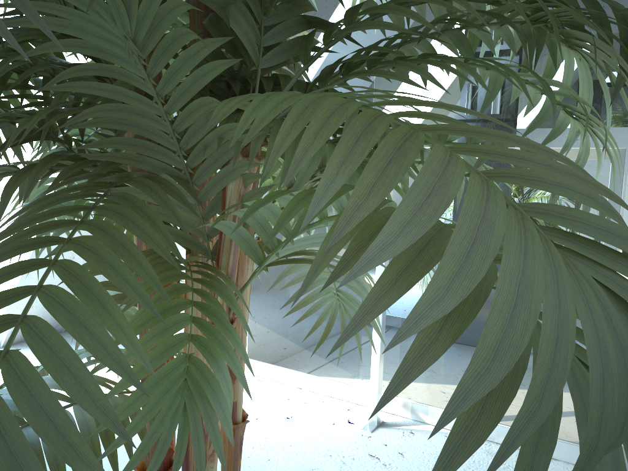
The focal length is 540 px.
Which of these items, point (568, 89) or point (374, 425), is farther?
point (374, 425)

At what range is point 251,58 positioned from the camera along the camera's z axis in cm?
52

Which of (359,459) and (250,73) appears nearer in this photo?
(250,73)

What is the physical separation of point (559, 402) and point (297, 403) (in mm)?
1741

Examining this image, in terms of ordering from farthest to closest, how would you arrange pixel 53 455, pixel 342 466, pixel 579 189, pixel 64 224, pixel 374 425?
1. pixel 374 425
2. pixel 342 466
3. pixel 53 455
4. pixel 64 224
5. pixel 579 189

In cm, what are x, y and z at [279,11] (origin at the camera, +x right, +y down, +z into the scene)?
(-3, -21, 51)

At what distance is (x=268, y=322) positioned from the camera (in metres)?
2.04

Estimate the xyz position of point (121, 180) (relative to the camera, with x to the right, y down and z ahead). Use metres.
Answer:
(-0.17, -0.05, 0.48)

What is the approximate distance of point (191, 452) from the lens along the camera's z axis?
61cm

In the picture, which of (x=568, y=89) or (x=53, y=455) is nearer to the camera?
(x=53, y=455)

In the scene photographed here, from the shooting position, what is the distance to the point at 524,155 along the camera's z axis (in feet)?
0.78

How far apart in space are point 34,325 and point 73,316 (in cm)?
2

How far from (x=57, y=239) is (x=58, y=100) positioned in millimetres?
154

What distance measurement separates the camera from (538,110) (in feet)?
4.91

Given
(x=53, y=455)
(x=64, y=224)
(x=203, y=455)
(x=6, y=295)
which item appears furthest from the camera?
(x=53, y=455)

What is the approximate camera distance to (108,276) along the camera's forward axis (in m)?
0.36

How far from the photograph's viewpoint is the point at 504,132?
10.1 inches

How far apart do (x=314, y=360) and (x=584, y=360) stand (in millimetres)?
1764

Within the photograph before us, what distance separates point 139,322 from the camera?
0.41 m

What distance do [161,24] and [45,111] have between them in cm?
15

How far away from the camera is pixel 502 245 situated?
30 centimetres

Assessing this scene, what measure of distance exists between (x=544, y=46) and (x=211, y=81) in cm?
124

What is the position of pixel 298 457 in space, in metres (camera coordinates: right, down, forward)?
(-0.04, 0.61, 1.49)
